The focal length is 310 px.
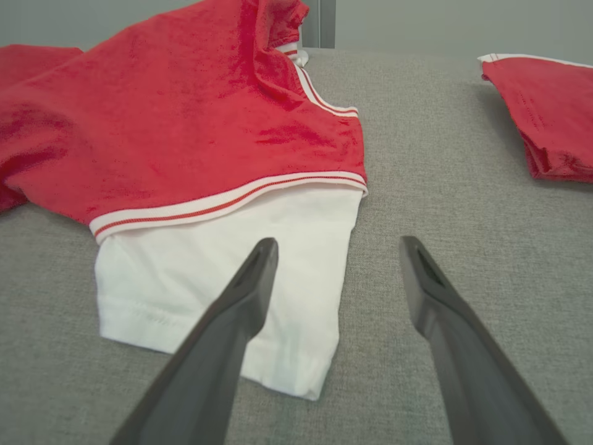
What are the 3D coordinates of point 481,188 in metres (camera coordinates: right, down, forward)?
(0.129, -0.024, 0.202)

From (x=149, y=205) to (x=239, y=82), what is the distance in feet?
0.479

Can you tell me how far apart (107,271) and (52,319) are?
0.158 ft

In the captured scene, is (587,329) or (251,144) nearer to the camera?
(587,329)

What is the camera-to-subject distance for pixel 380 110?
0.867ft

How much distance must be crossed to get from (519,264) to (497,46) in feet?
2.137

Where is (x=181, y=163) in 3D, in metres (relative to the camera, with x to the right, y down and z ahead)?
(-0.076, -0.039, 0.211)

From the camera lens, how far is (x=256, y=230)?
18.5 centimetres

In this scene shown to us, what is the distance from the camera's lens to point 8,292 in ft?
0.602

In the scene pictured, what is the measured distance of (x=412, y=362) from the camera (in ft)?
0.473

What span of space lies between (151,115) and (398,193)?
0.182m

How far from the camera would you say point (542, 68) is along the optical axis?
0.233 m

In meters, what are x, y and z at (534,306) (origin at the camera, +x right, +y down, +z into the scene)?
(0.129, 0.046, 0.152)

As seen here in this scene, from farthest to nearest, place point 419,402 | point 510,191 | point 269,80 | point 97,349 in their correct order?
point 269,80, point 510,191, point 97,349, point 419,402

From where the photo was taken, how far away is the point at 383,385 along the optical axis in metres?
0.141

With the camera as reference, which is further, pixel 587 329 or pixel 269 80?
pixel 269 80

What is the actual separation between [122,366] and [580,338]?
0.766 feet

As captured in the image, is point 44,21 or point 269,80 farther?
point 44,21

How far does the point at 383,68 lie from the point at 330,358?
30.9 centimetres

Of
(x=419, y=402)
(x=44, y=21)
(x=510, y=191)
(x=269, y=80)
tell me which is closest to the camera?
(x=419, y=402)

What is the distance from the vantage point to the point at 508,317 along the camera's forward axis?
0.151 m

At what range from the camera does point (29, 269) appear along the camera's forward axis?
0.623ft

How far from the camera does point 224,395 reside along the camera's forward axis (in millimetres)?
69
